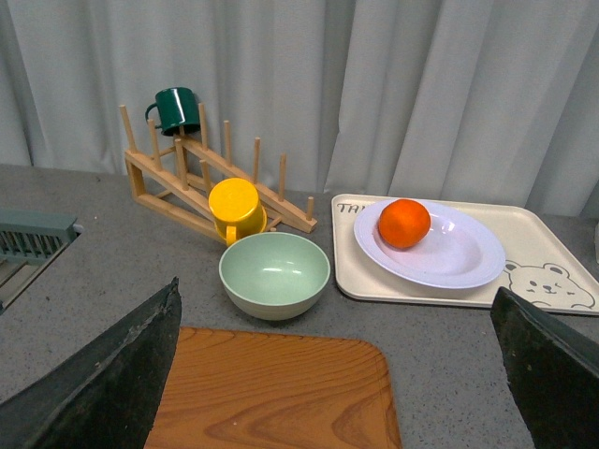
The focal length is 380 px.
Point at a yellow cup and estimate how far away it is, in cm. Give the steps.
Pixel: (236, 209)
Edges: (224, 179), (247, 236)
Size in pixels = sqrt((247 - 224)^2 + (236 - 179)^2) = 61 px
Real size ≈ 8.4 cm
Depth = focal length * real size / size in pixels = 380 * 8.4 / 61 = 52.3 cm
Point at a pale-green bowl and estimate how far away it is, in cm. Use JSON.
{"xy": [273, 273], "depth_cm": 52.1}
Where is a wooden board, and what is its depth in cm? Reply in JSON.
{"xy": [282, 387], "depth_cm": 37.5}
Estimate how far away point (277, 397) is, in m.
0.366
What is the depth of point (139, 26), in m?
0.615
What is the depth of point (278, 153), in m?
0.707
